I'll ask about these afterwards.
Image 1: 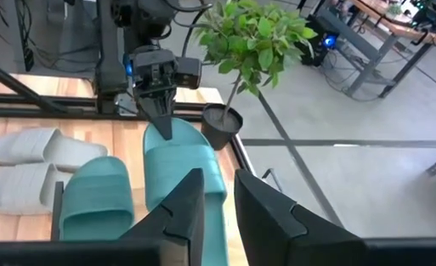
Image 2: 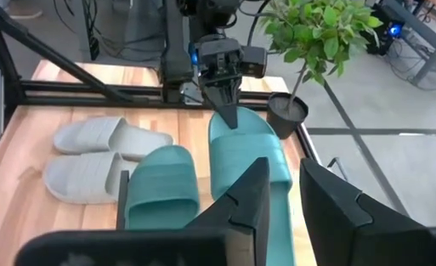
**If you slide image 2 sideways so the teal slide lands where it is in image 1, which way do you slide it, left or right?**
left

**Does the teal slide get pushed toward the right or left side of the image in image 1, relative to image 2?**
left

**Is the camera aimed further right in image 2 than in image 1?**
no

